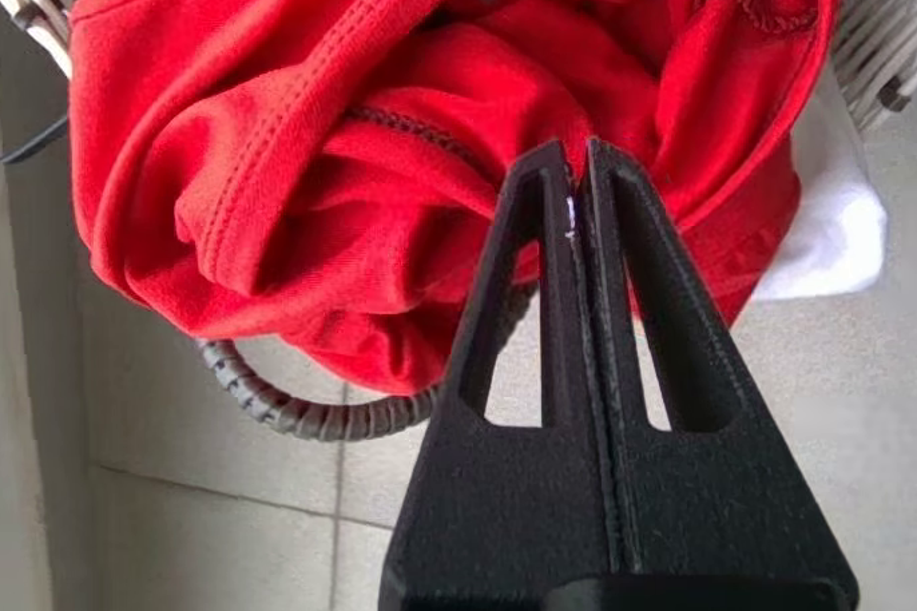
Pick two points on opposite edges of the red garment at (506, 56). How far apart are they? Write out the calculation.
True size: about 18.7 cm
Opposite edges: (72, 56), (825, 56)
Size in pixels = 825 - 72 = 753 px
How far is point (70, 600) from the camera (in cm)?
84.1
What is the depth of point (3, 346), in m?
0.659
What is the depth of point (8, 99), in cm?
61.6
